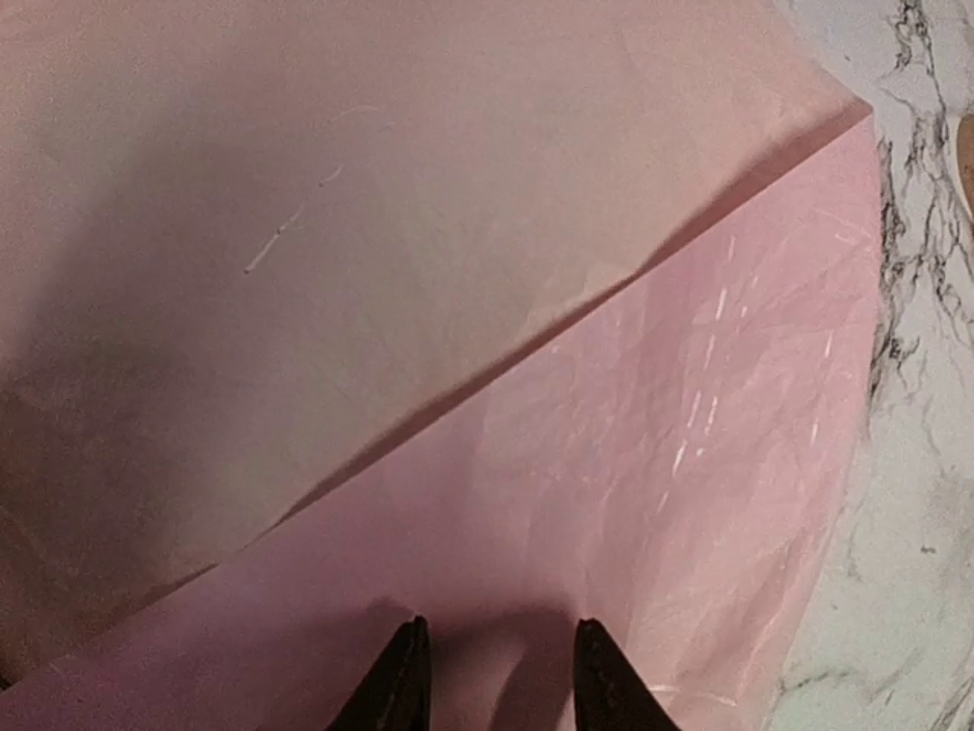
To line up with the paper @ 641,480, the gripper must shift right.
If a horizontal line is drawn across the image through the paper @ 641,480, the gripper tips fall below it.
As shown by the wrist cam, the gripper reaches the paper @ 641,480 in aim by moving up.
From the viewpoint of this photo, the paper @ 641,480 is 4.0in away.
